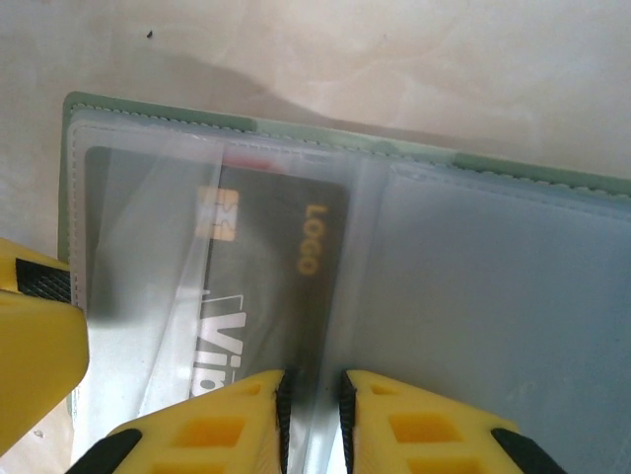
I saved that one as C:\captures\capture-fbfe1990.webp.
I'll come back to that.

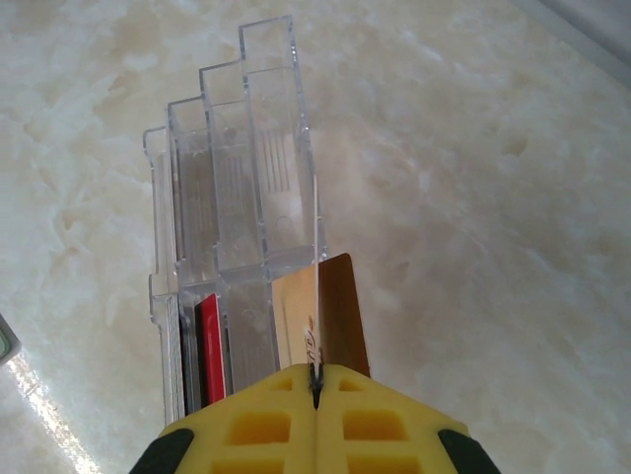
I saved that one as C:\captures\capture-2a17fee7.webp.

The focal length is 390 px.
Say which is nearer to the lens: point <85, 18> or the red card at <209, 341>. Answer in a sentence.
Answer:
Of the two, point <85, 18> and the red card at <209, 341>, the one nearest the camera is the red card at <209, 341>.
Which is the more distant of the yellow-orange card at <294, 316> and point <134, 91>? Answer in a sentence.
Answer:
Given the yellow-orange card at <294, 316> and point <134, 91>, the farther one from the lens is point <134, 91>.
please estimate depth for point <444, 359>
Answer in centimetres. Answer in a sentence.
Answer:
Measured from the camera, point <444, 359> is 22.0 cm away.
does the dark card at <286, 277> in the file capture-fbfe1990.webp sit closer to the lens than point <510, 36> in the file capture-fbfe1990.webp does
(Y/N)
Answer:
N
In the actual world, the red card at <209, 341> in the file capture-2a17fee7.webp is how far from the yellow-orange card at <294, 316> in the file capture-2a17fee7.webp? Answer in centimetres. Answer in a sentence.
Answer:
Taking depth into account, the red card at <209, 341> in the file capture-2a17fee7.webp and the yellow-orange card at <294, 316> in the file capture-2a17fee7.webp are 4.6 cm apart.
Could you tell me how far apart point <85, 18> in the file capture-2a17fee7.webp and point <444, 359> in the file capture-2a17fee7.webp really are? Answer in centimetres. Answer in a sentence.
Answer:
distance from point <85, 18> in the file capture-2a17fee7.webp to point <444, 359> in the file capture-2a17fee7.webp is roughly 34.5 cm
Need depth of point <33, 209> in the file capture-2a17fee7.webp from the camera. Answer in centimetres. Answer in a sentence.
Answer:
By my estimate, point <33, 209> in the file capture-2a17fee7.webp is 25.4 cm from the camera.
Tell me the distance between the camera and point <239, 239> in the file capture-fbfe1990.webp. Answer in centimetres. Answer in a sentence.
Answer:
From where the picture was taken, point <239, 239> in the file capture-fbfe1990.webp is about 9.2 cm away.
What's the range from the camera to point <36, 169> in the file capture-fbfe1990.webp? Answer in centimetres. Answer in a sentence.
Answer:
Point <36, 169> in the file capture-fbfe1990.webp lies at roughly 11.9 cm from the camera.
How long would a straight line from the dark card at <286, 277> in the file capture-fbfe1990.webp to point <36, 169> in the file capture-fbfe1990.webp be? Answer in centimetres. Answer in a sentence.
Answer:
The dark card at <286, 277> in the file capture-fbfe1990.webp and point <36, 169> in the file capture-fbfe1990.webp sit about 9.0 cm from each other.
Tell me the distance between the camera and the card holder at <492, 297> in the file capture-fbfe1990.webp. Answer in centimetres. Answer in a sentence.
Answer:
The scene depth at the card holder at <492, 297> in the file capture-fbfe1990.webp is 7.5 cm.
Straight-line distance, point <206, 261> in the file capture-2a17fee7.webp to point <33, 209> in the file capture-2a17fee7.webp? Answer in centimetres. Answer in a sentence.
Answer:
The Euclidean distance from point <206, 261> in the file capture-2a17fee7.webp to point <33, 209> in the file capture-2a17fee7.webp measures 12.5 cm.
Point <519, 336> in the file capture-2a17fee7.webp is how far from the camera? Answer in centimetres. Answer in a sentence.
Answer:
The z-distance from the camera to point <519, 336> in the file capture-2a17fee7.webp is 22.1 cm.
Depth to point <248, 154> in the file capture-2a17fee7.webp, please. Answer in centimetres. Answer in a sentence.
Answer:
Point <248, 154> in the file capture-2a17fee7.webp appears at a camera distance of 25.5 cm.
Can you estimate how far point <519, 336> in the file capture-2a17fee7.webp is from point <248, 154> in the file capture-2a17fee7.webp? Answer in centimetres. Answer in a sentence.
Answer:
Measured point to point, point <248, 154> in the file capture-2a17fee7.webp and point <519, 336> in the file capture-2a17fee7.webp are 19.8 cm apart.
